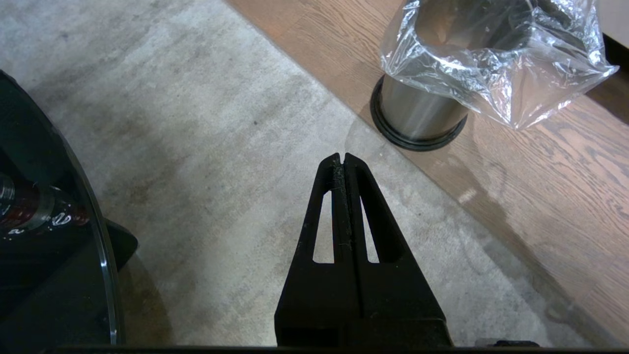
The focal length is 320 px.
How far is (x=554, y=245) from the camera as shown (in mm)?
696

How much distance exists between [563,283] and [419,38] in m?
0.60

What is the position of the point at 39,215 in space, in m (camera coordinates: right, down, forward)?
(-0.354, 0.040, 0.408)

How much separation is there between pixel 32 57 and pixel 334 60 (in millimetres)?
864

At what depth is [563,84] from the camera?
48.6 centimetres

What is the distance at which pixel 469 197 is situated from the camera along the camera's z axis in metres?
0.73

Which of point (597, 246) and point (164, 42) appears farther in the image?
point (164, 42)

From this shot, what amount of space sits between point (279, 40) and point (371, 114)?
0.34 metres

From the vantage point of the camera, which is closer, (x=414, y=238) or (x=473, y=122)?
(x=414, y=238)

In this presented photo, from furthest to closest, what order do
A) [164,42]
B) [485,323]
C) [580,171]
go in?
[164,42]
[580,171]
[485,323]

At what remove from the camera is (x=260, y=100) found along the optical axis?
2.710 ft

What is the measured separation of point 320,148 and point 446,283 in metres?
0.42

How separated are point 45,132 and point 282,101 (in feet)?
1.80

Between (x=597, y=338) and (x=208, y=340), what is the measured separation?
31.57 inches

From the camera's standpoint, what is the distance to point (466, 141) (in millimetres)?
773

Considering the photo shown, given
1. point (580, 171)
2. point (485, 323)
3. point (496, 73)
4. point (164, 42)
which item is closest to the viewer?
point (496, 73)

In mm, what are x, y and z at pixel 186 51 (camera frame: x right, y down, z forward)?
(-354, -368, 880)

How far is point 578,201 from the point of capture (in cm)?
71.9

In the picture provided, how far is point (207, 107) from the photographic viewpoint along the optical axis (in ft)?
2.71

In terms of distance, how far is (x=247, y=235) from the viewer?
73.0 centimetres

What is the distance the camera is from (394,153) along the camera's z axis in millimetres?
771

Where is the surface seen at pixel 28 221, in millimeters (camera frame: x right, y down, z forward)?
(-364, 47, 404)

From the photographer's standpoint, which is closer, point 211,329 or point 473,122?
point 211,329
